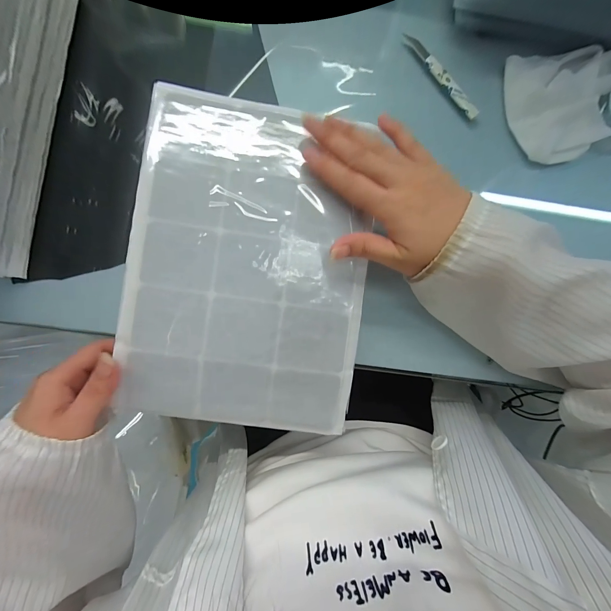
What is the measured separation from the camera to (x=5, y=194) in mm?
233

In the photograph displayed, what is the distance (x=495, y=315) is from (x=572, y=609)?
0.160 meters

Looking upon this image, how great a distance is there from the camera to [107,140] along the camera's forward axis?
0.334 metres

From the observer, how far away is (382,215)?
0.209 m

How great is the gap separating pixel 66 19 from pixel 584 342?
503 millimetres

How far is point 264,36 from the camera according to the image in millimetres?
287

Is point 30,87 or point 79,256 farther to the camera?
point 79,256

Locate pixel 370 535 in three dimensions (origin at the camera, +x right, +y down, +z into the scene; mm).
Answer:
(48, 169, 208)

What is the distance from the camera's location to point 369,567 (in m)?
0.194

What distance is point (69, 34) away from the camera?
257mm

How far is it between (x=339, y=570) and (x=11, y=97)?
0.428 meters

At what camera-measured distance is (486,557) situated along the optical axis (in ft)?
0.541

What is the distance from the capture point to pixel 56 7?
24.4 cm

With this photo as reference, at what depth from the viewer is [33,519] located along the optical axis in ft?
0.649

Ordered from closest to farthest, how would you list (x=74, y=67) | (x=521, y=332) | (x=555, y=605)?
(x=555, y=605) < (x=521, y=332) < (x=74, y=67)

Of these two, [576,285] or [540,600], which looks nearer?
[540,600]

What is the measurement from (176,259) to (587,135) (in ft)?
1.384

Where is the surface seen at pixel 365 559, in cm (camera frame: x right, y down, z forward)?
(4.2, 17.8, 19.8)

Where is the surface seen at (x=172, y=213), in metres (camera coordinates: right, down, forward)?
(-0.109, -0.076, 0.231)

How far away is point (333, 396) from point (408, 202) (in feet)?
0.543

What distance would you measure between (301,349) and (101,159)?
1.068ft

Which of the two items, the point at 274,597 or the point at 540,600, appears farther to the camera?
the point at 274,597

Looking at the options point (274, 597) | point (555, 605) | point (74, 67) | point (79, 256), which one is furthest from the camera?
point (79, 256)
